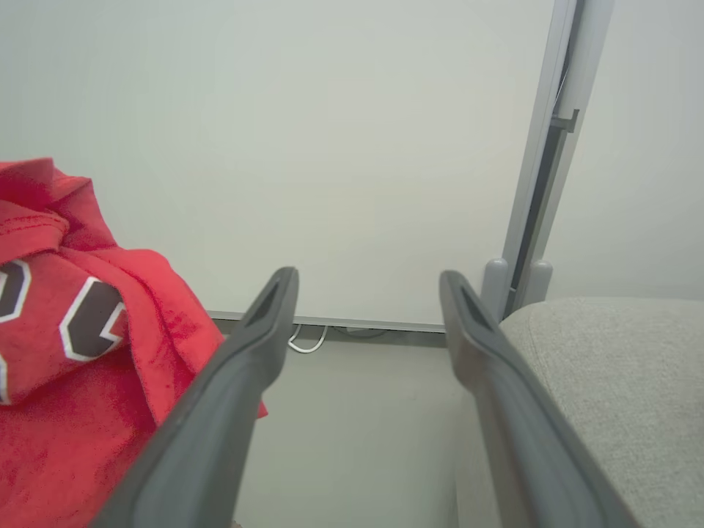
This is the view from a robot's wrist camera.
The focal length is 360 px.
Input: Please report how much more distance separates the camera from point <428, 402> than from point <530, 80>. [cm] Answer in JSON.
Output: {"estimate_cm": 16.2}
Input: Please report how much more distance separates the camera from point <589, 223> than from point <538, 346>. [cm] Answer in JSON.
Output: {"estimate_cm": 27.7}
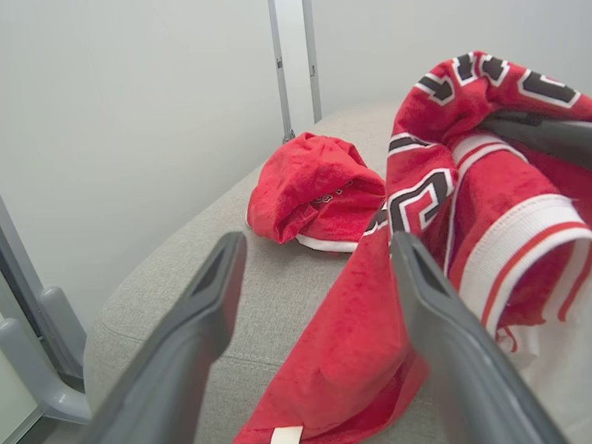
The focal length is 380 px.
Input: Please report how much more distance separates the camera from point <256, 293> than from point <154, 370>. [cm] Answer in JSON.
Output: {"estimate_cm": 29.6}
